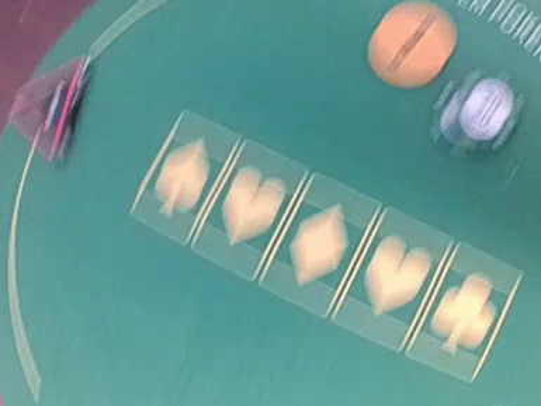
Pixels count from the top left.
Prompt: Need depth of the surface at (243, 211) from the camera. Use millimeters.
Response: 275 mm.

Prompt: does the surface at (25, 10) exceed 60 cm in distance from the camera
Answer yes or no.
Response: No.

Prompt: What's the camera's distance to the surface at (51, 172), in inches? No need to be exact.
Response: 12 in.

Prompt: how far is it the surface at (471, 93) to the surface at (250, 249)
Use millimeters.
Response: 158 mm.

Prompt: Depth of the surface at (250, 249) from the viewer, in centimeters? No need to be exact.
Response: 27 cm.

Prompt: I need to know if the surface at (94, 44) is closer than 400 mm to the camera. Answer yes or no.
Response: Yes.

